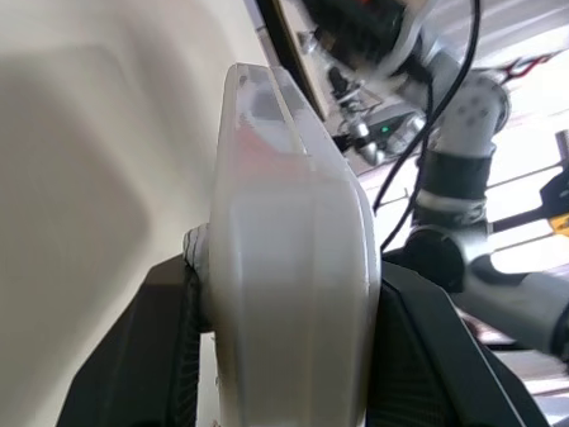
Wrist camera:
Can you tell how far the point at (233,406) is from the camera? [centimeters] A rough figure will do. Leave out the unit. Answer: 8
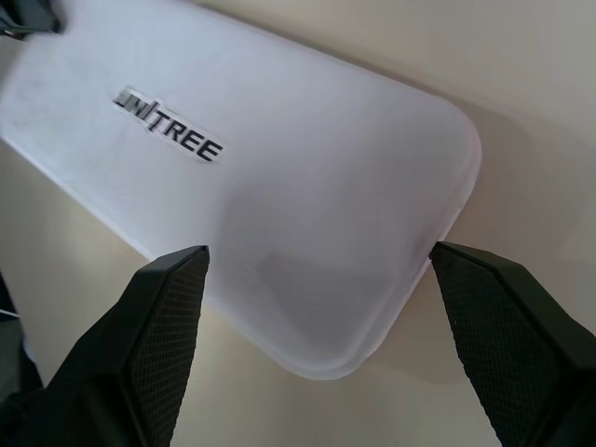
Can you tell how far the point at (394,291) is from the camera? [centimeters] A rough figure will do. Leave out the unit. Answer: 10
